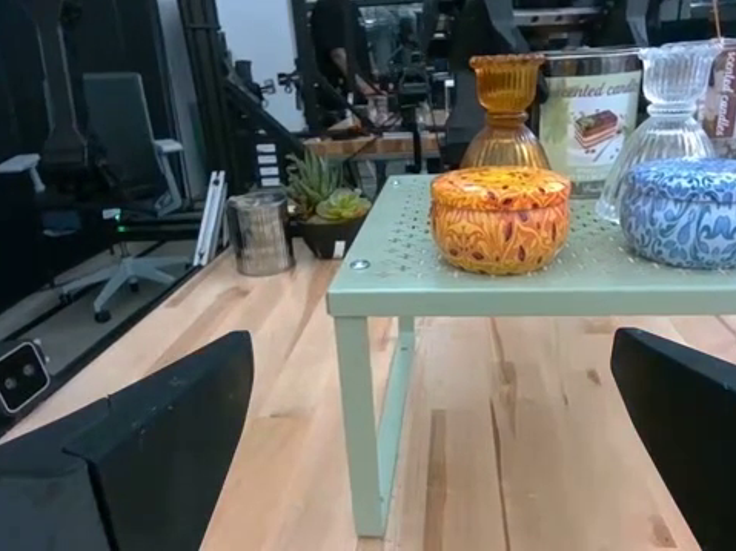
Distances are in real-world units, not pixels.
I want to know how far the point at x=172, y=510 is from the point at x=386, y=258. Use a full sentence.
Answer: The estimated distance from the point at x=386, y=258 to the point at x=172, y=510 is 6.9 inches.
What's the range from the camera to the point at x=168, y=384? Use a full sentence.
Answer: The distance from the camera to the point at x=168, y=384 comes out to 3.2 inches.
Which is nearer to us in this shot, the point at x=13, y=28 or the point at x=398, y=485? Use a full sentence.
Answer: Between the point at x=13, y=28 and the point at x=398, y=485, the lens is nearest to the point at x=398, y=485.
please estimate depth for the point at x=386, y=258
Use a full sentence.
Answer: Measured from the camera, the point at x=386, y=258 is 9.4 inches away.
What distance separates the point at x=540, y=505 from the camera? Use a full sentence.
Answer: The point at x=540, y=505 is at a depth of 10.9 inches.
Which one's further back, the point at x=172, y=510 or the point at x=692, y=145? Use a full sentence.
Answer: When the point at x=172, y=510 and the point at x=692, y=145 are compared by camera distance, the farther is the point at x=692, y=145.
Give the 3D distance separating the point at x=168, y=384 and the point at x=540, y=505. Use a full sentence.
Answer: The distance of the point at x=168, y=384 from the point at x=540, y=505 is about 10.4 inches.
